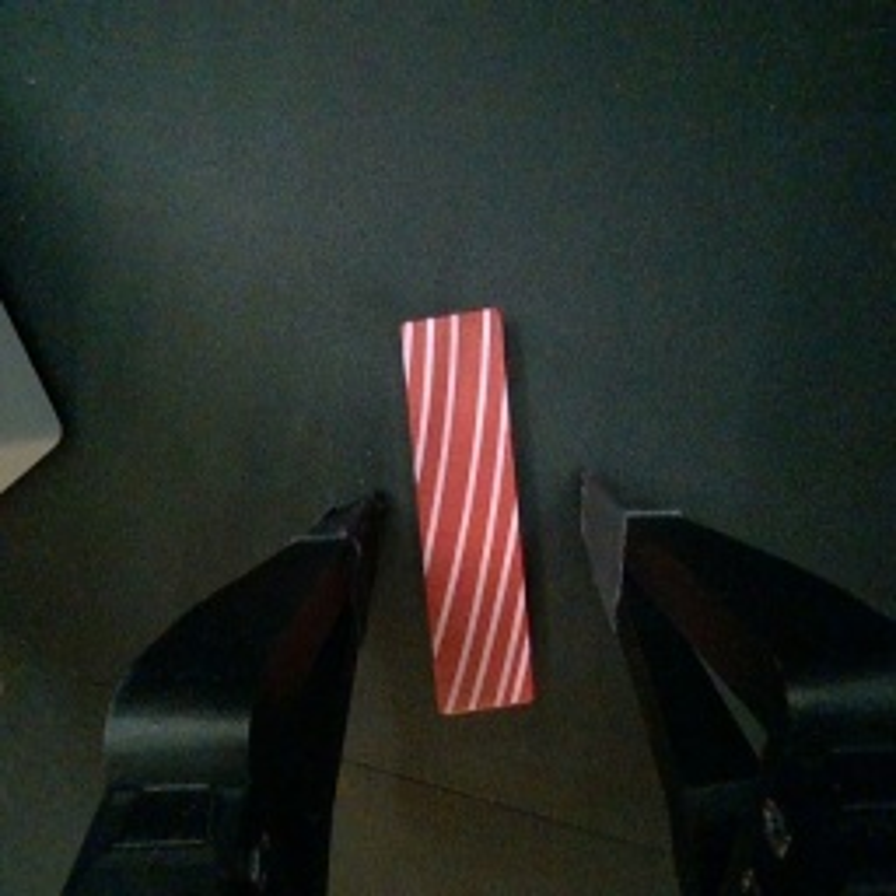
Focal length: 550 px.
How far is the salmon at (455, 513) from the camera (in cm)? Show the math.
Physical size ≈ 2.7 cm
Endpoints: (416, 517), (517, 507)
Size in pixels = √((517 - 416)² + (517 - 507)²) = 101 px
Depth = focal length · physical size / size in pixels = 550 · 2.7 / 101 = 14.7 cm
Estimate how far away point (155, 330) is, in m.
0.163
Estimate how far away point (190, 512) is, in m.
0.165
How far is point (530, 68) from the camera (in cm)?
15.3
